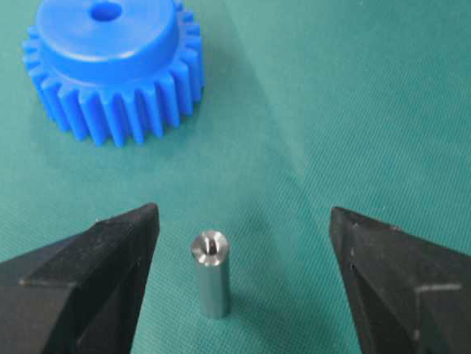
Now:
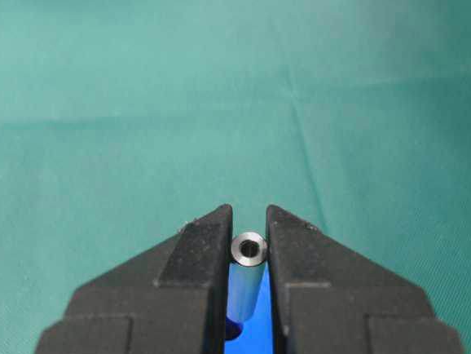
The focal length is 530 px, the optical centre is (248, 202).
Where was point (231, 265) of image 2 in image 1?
moved
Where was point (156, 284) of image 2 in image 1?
on the gripper
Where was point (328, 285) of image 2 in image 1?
on the gripper
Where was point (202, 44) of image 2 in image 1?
out of view
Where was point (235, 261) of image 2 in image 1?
moved
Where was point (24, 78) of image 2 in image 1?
out of view
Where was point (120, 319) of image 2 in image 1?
on the gripper
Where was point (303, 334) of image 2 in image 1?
on the gripper
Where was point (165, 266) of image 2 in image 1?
on the gripper
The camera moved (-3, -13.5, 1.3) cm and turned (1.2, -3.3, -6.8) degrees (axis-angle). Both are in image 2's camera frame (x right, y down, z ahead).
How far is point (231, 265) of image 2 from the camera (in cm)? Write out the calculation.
Match in image 1: it moved, so can't triangulate
Depth ≈ 14.1 cm
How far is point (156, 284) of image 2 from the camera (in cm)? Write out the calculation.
Match in image 1: it moves with the camera, so can't triangulate
Depth ≈ 9.6 cm
